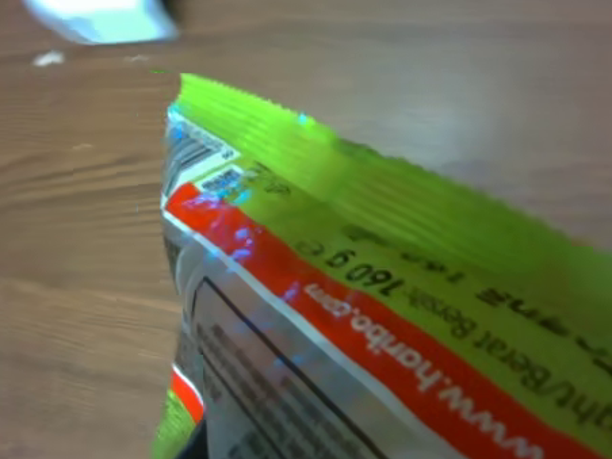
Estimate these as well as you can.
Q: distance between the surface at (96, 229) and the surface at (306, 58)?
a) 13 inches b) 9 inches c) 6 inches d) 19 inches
b
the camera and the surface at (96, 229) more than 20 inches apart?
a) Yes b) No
b
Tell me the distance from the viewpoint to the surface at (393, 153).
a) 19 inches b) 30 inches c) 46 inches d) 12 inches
d
